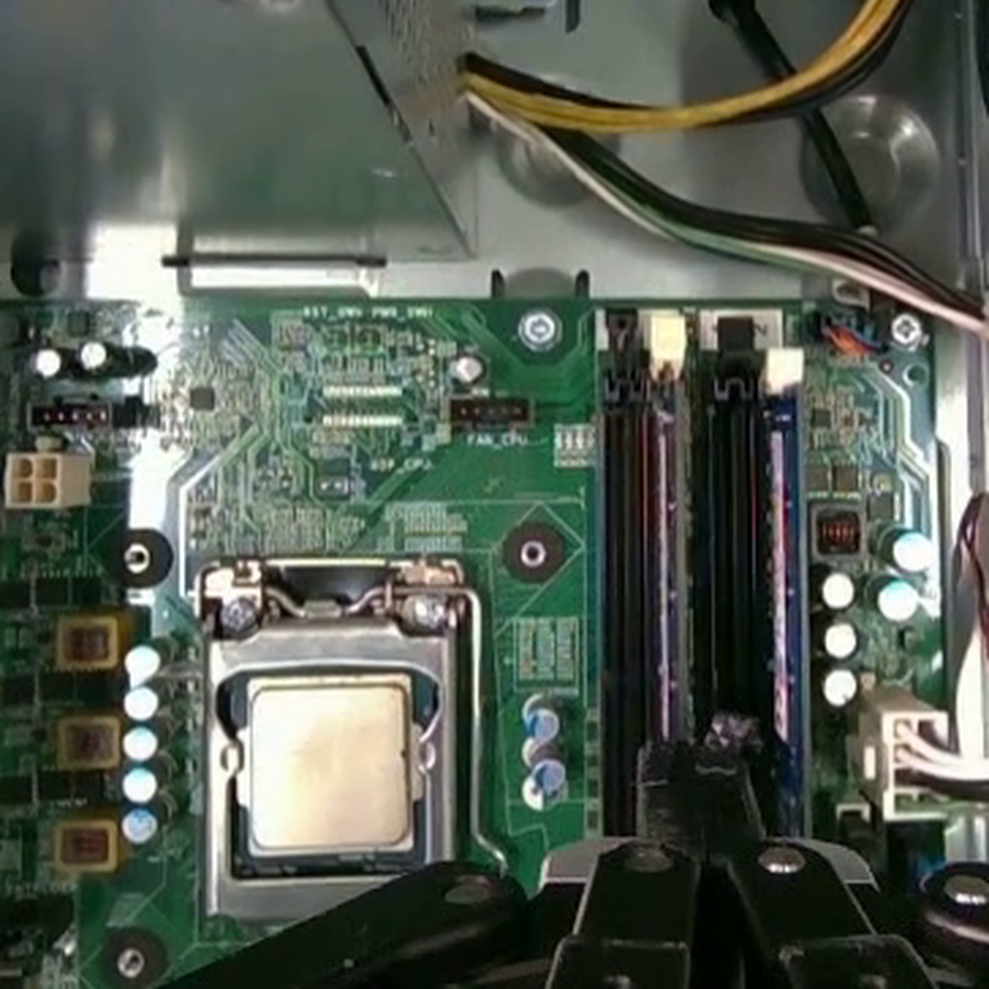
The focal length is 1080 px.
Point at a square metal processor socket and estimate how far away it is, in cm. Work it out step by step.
Position in the image: (332, 745)
Edge pixels: (331, 677), (331, 854)
Apparent size = 854 - 677 = 177 px
Real size: about 3.2 cm
Depth = focal length * real size / apparent size = 1080 * 3.2 / 177 = 19.5 cm
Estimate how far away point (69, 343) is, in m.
0.205
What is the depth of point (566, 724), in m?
0.207
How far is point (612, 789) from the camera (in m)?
0.201
